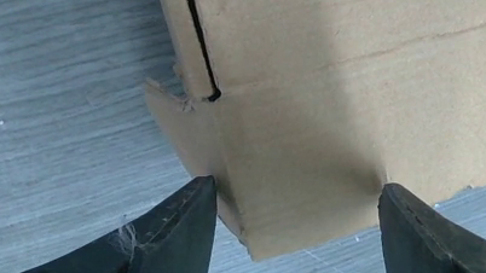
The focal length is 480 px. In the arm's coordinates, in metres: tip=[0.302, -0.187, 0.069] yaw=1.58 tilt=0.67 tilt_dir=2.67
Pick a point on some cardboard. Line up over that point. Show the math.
Cardboard: pixel (438, 16)
Going straight down, the gripper lands at: (293, 184)
Gap right in the picture ≈ 0.038 m
Gap up in the picture ≈ 0.053 m
Picture right, in the arm's axes = (cos(yaw), sin(yaw)) = (cos(1.58), sin(1.58)) = (-0.009, 1.000)
Picture up, in the arm's axes = (-sin(yaw), cos(yaw)) = (-1.000, -0.009)
Move = gap right * picture right + gap up * picture up = 0.038 * (-0.009, 1.000) + 0.053 * (-1.000, -0.009) = (-0.053, 0.038) m
Goal = tip + move = (0.302, -0.187) + (-0.053, 0.038) = (0.249, -0.149) m
Length of the move = sqrt((-0.053)^2 + 0.038^2) = 0.065 m
Lined up before the move (within 0.02 m)? 0.065 >= 0.02, so no
